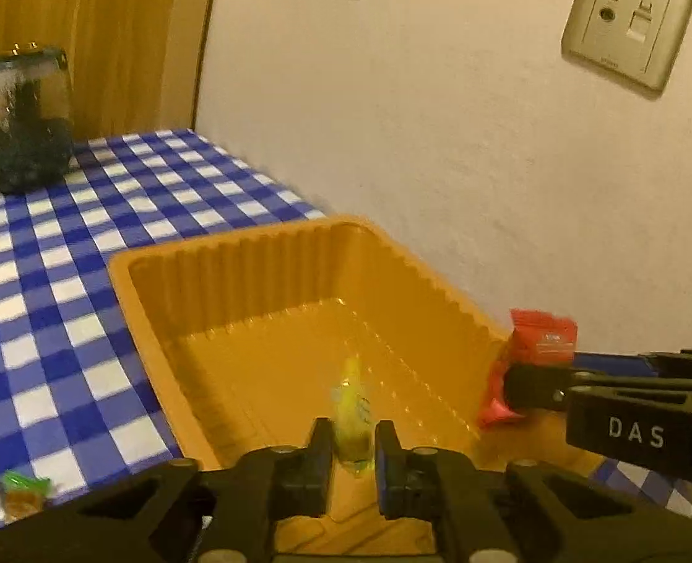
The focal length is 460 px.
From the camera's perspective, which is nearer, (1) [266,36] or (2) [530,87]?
(2) [530,87]

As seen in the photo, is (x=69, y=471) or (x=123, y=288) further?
(x=123, y=288)

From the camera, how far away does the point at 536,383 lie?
0.18 metres

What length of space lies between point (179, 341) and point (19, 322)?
5.35 inches

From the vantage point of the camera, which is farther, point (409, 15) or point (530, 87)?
point (409, 15)

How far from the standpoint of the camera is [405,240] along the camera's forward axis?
1.483 ft

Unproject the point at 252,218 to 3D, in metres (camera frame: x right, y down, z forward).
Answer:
(-0.099, -0.068, 0.481)

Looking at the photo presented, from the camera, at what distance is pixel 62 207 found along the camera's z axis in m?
0.43

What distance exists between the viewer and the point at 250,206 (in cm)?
50.1

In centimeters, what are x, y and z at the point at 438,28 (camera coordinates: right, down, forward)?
(8.0, -22.5, 36.1)

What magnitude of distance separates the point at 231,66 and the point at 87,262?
36.6cm

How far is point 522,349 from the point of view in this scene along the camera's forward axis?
20.0 cm

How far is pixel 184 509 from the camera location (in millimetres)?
76

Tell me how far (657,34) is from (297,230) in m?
0.31

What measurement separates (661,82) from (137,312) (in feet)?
1.20

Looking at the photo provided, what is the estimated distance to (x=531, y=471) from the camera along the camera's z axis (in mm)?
85

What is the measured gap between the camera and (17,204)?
16.38 inches

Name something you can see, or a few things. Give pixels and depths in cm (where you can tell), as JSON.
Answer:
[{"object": "small yellow-green packet", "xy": [353, 420], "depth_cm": 14.0}, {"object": "checked cloth", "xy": [60, 271], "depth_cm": 34.7}, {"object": "orange tray", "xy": [147, 303]}]
